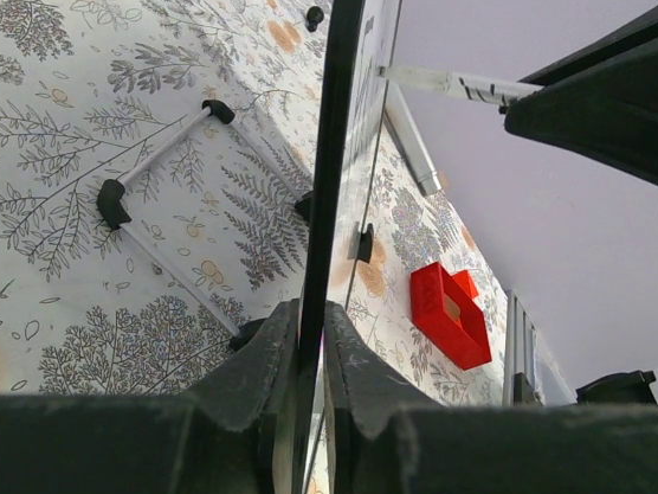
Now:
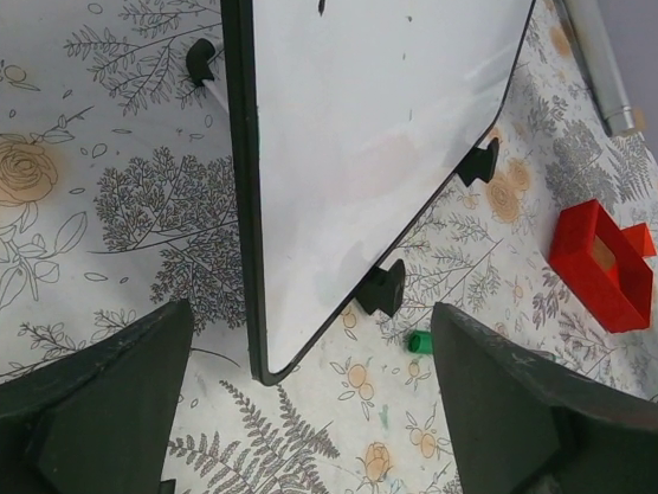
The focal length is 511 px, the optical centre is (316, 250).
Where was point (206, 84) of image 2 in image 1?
[123, 227]
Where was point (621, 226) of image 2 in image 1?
[453, 276]
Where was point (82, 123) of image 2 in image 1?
[6, 303]
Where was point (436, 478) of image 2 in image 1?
out of view
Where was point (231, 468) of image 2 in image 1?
out of view
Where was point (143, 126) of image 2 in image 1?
[70, 288]
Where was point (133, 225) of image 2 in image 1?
hidden
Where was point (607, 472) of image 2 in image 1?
on the gripper
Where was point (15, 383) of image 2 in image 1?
on the gripper
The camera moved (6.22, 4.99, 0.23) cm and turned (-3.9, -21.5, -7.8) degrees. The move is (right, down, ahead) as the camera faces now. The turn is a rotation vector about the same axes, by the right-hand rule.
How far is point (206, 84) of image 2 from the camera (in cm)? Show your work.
Match in image 1: (123, 227)
Lens distortion: small
Corrected for the turn = (123, 227) rotated by (3.9, 21.5, 7.8) degrees = (329, 182)
Parallax in x = 329 − 206 = 123 px
Pixels from centre = 329 − 316 = 13 px
Depth = (focal length × move right − pixels from centre × move ahead) / parallax = (511 × 6.22 − 13 × 0.23) / 123 = (3178.42 − 2.99) / 123 = 3175.43 / 123 = 25.8 cm
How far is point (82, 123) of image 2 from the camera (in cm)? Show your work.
Match in image 1: (6, 303)
Lens distortion: small
Corrected for the turn = (6, 303) rotated by (3.9, 21.5, 7.8) degrees = (227, 238)
Parallax in x = 227 − 82 = 145 px
Pixels from centre = 227 − 316 = -89 px
Depth = (focal length × move right − pixels from centre × move ahead) / parallax = (511 × 6.22 − (-89) × 0.23) / 145 = (3178.42 − (-20.47)) / 145 = 3198.89 / 145 = 22.1 cm
